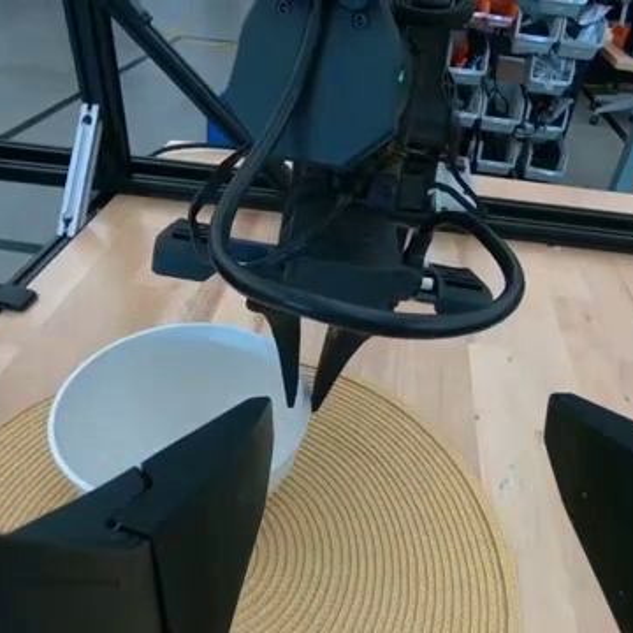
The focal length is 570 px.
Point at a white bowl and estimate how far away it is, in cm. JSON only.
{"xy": [180, 371], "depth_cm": 39.1}
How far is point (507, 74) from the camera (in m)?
2.058
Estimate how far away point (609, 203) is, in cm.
77.0
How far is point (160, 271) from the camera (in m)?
0.287
